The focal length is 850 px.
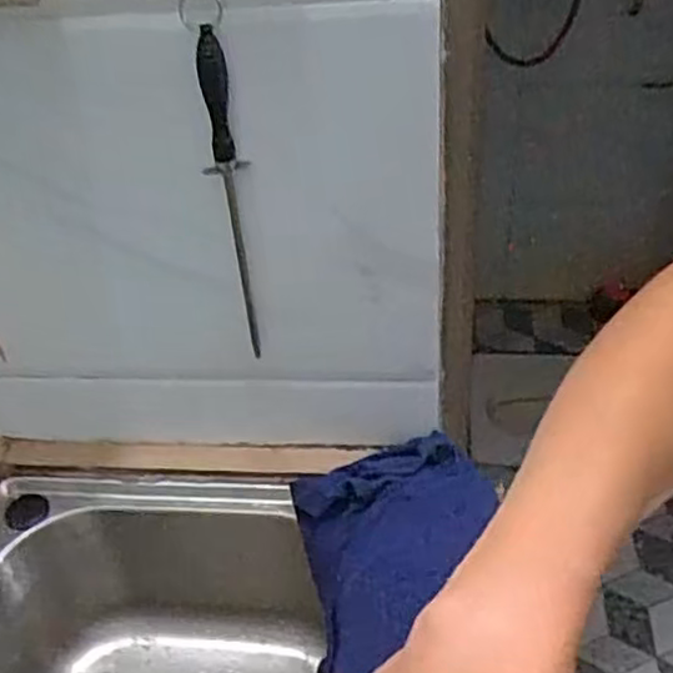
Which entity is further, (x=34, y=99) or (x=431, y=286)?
(x=431, y=286)

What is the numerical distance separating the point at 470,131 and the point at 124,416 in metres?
0.39

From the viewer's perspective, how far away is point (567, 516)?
0.32 m

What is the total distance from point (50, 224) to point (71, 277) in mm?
50

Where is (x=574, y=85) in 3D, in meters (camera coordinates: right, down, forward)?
(0.174, -0.183, 0.634)

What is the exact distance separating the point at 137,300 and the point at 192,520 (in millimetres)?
205

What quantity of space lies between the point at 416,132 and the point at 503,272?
0.592ft

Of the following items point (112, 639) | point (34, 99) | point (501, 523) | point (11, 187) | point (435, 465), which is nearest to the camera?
point (501, 523)

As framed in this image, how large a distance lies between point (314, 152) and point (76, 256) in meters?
0.21

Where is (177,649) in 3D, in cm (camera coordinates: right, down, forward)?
(-15.3, 30.3, 80.3)

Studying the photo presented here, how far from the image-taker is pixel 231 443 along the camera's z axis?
2.501 ft

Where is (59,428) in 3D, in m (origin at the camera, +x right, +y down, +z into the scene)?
(-0.255, 0.085, 0.774)

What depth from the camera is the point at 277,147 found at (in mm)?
593

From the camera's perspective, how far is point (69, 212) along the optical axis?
0.64m

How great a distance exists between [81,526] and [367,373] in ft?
0.94

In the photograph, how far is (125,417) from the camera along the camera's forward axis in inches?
29.97

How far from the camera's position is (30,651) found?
0.77 m

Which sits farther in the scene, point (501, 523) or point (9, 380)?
point (9, 380)

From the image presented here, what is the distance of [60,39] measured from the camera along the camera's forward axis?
54.0 centimetres

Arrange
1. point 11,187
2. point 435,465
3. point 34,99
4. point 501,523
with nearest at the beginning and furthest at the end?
point 501,523
point 34,99
point 11,187
point 435,465

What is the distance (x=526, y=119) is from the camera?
0.65 meters

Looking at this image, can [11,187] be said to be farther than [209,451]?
No

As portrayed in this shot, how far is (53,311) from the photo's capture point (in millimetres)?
700
